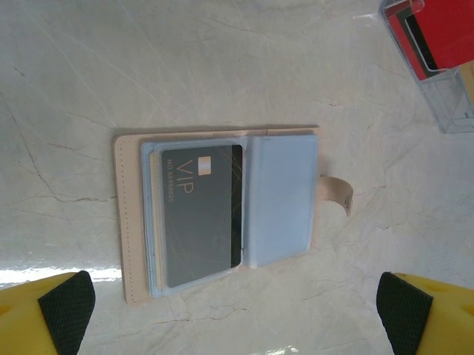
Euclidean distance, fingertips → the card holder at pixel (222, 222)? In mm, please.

98 mm

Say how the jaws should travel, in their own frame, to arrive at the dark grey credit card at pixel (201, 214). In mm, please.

left by 20 mm; down by 27 mm; forward by 85 mm

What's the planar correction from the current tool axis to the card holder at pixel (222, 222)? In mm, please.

left by 7 mm; down by 37 mm

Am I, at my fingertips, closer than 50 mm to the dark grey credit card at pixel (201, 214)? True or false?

false

